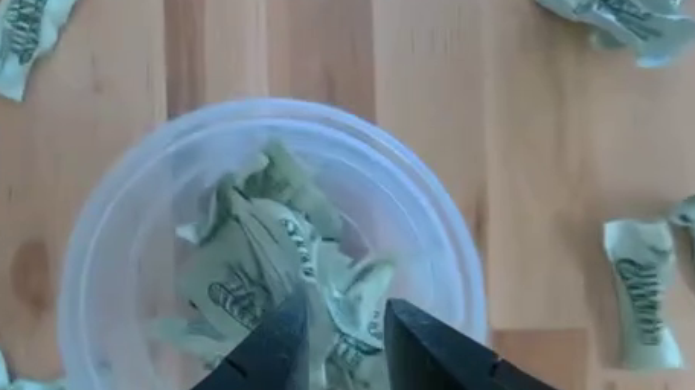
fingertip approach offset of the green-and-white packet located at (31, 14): 13 cm
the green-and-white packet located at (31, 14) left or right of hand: Left
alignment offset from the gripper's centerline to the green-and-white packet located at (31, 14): Left: 13 cm, then up: 7 cm
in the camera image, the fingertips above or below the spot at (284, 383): Above
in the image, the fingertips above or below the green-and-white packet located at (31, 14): Below
